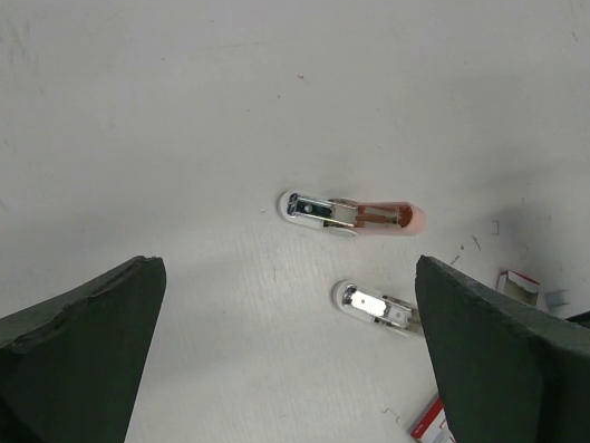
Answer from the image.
Q1. Depth to the stapler at pixel (352,212), please. (Unit: centimetres) Answer in JSON.
A1. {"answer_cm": 34.7}

Q2. whats closer to the camera pixel (484,275) or pixel (154,111)
Answer in JSON.
A2. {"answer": "pixel (154,111)"}

Q3. distance from pixel (231,421) to the stapler at pixel (352,212) in centimetres? Answer in JSON.
A3. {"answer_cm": 18.1}

Q4. Work out how far pixel (376,400) is from pixel (307,280). (Unit: centimetres) Answer in JSON.
A4. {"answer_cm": 11.2}

Q5. What's the camera depth reading for pixel (179,38) in centimetres? Answer in JSON.
A5. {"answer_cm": 34.4}

Q6. What's the straight distance from pixel (380,220) over to pixel (484,275) in centimetres? Answer in JSON.
A6. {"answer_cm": 14.0}

Q7. How far apart, point to point, are pixel (154,111) and pixel (179,38) in centimetres? Answer in JSON.
A7. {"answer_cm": 6.5}

